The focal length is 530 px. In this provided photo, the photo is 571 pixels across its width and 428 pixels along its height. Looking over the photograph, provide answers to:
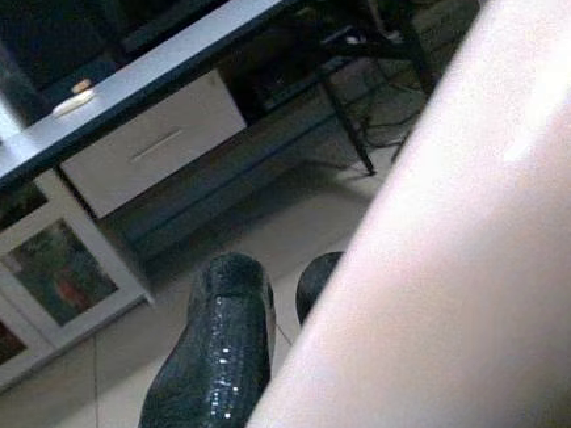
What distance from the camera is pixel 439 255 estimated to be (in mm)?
54

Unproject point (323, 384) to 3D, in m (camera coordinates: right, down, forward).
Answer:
(0.004, 0.019, 0.059)

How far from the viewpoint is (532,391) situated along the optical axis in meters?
0.051

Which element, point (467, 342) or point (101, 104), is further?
point (101, 104)

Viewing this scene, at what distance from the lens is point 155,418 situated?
0.068m

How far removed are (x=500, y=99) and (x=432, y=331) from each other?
0.024 metres

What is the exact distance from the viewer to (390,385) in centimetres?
5.5

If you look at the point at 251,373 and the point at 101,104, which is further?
the point at 101,104

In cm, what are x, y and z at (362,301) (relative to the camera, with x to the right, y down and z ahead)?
(0.8, 1.0, 5.8)

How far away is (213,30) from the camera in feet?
3.318

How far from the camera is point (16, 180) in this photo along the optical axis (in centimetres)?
84.1

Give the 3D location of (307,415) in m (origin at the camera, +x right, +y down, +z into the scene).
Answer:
(0.003, 0.023, 0.059)

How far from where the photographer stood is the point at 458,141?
0.055 meters

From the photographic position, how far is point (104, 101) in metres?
0.950

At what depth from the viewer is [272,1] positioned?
3.003ft

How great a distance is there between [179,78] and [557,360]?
88.3cm

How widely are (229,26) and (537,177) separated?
3.084ft

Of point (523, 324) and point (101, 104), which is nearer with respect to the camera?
point (523, 324)

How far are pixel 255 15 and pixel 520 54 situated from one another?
89.7 centimetres
